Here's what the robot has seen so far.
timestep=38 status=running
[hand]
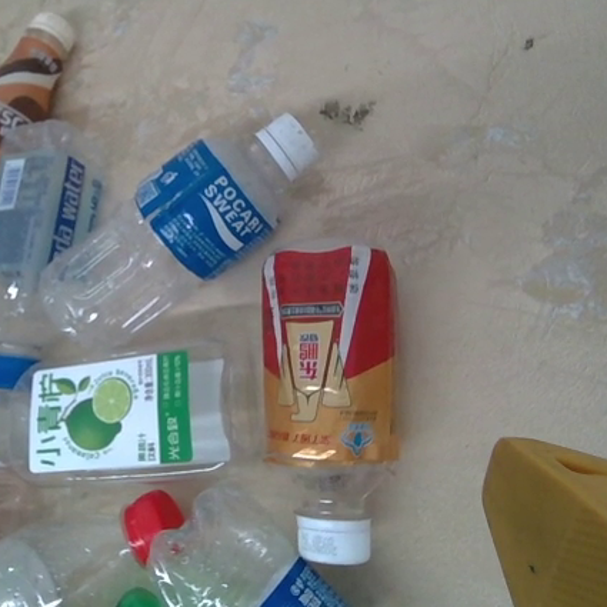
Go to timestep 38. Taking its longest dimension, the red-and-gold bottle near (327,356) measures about 0.129 m.
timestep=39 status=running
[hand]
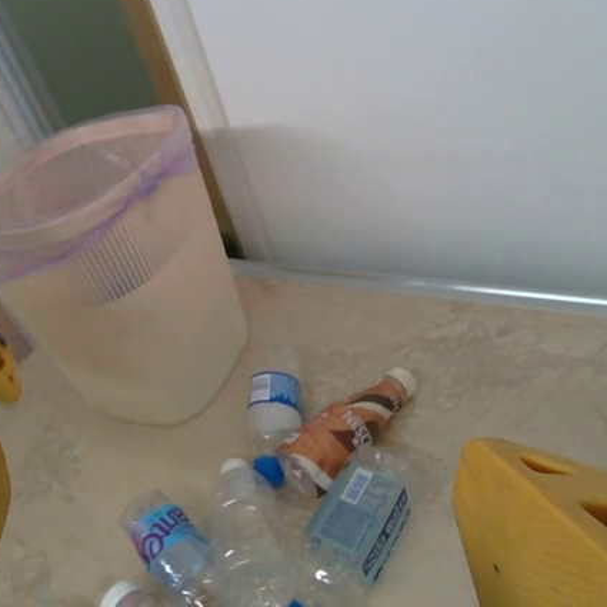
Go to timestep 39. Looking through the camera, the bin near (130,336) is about 0.581 m away.
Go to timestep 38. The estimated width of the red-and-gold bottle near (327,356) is 0.053 m.
